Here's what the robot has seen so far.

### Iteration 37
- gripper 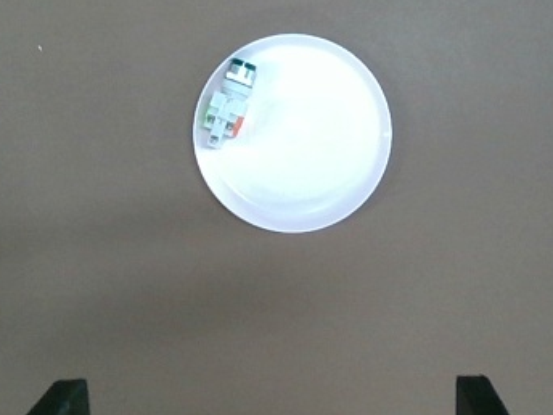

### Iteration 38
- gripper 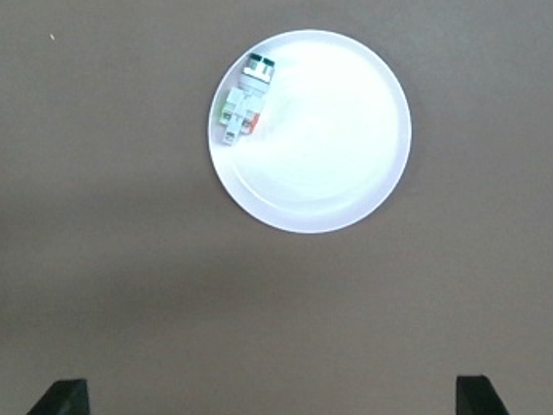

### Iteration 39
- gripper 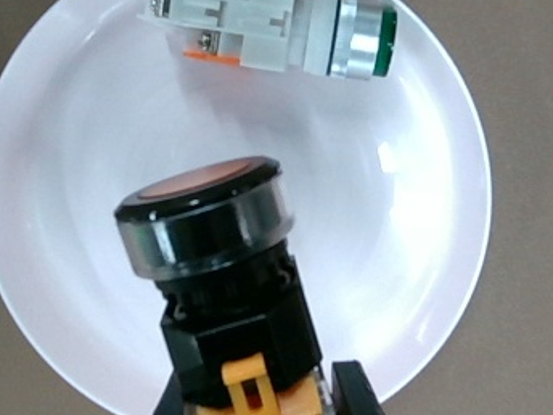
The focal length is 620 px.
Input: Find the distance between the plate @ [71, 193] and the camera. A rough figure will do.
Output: Approx. 24 cm.
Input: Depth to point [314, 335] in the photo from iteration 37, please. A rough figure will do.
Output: Approx. 62 cm.
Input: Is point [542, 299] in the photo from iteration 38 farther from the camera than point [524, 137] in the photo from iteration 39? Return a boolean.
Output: True
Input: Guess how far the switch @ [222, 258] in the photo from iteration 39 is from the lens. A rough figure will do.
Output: Approx. 12 cm.
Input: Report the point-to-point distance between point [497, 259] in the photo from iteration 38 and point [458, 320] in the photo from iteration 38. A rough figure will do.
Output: Approx. 7 cm.
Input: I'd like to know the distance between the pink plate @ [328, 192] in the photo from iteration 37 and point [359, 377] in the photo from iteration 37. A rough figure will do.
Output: Approx. 19 cm.
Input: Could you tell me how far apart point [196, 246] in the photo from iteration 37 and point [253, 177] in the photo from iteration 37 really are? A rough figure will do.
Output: Approx. 9 cm.
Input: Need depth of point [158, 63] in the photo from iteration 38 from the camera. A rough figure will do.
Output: Approx. 57 cm.
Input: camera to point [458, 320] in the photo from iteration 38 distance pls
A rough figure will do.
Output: Approx. 60 cm.
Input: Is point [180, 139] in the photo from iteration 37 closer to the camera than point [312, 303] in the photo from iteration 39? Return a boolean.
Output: False
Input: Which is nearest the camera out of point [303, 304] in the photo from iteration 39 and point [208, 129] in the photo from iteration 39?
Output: Point [303, 304] in the photo from iteration 39.
